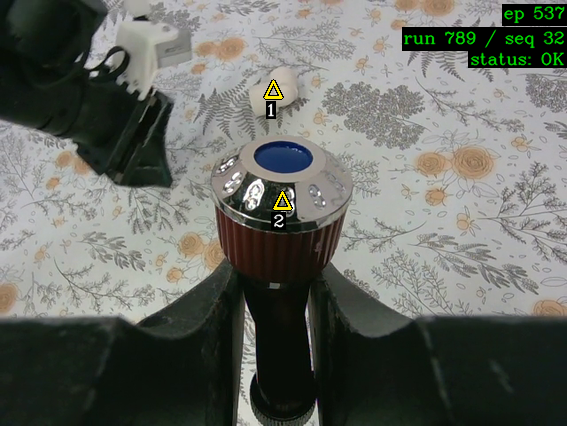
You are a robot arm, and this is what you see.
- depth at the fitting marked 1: 435 millimeters
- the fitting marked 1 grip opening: 39 millimeters
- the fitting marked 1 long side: 70 millimeters
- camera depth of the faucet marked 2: 84 millimeters
